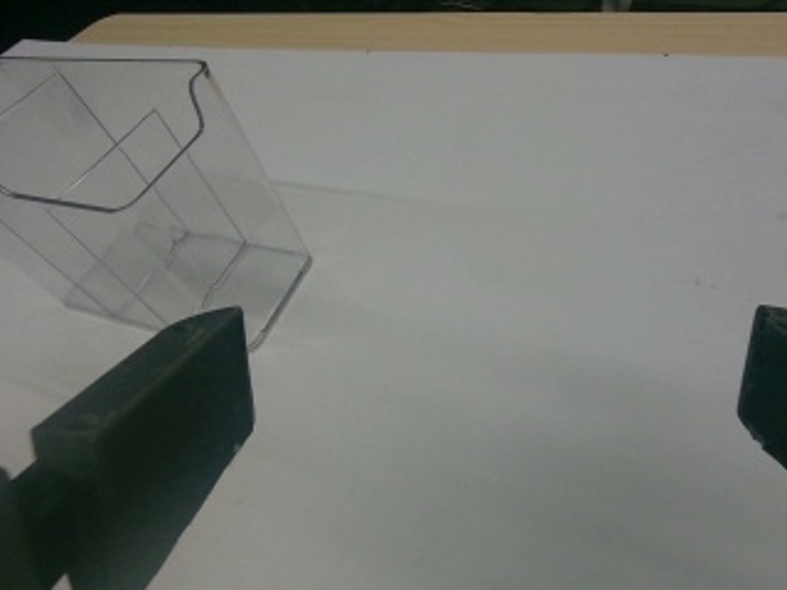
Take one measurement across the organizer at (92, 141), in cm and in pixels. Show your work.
Physical size ≈ 11.3 cm
Edges: (116, 60), (116, 318)
Size in pixels = 318 - 60 = 258 px
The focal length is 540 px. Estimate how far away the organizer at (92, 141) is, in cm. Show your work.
Depth = focal length · physical size / size in pixels = 540 · 11.3 / 258 = 23.7 cm
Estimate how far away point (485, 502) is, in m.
0.175
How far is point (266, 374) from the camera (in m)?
0.222
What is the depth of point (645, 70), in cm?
30.3
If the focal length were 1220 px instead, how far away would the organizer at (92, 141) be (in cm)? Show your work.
Depth = focal length · physical size / size in pixels = 1220 · 11.3 / 258 = 53.4 cm
